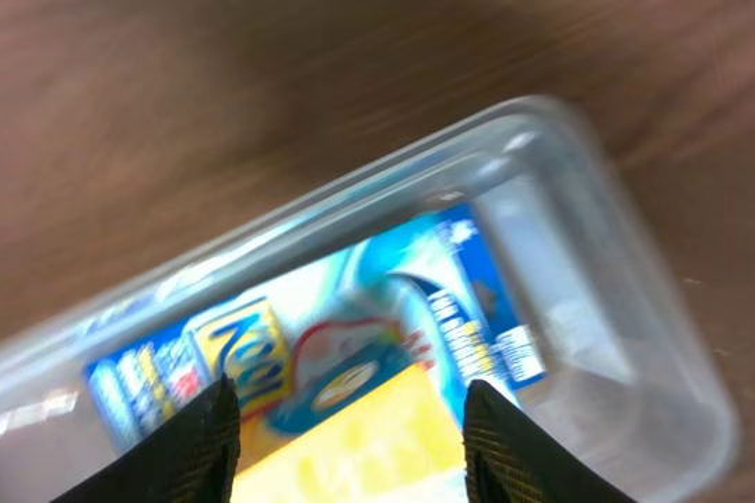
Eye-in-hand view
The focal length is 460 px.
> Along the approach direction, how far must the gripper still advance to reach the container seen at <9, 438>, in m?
Around 0.097 m
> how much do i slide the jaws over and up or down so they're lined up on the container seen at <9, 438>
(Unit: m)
0.177 m left and 0.114 m down
